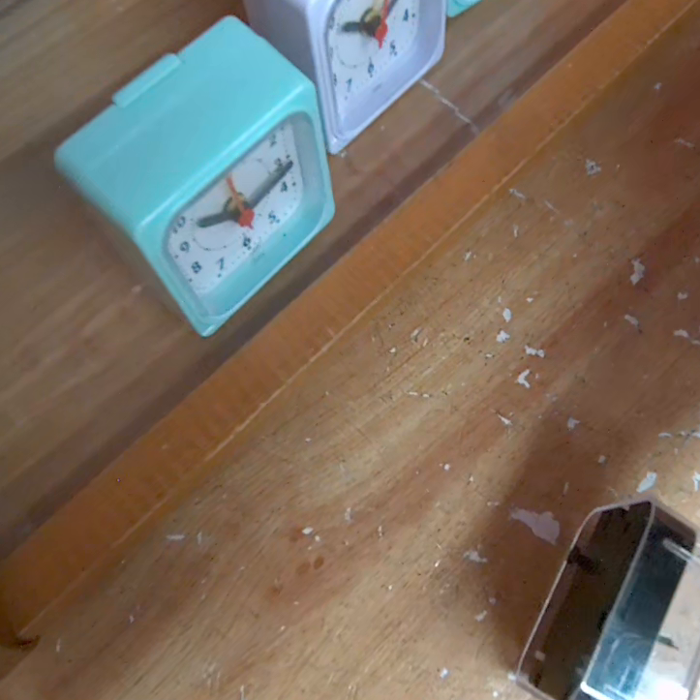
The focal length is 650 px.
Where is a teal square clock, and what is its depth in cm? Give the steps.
Location: (197, 164)
Edges: (125, 250), (308, 79)
Apparent span = √((308 - 125)² + (250 - 79)²) = 250 px
True span ≈ 6.1 cm
Distance from the camera = focal length · true span / apparent span = 650 · 6.1 / 250 = 15.9 cm
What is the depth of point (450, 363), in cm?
23.7
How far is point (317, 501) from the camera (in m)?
0.219
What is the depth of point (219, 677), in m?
0.203
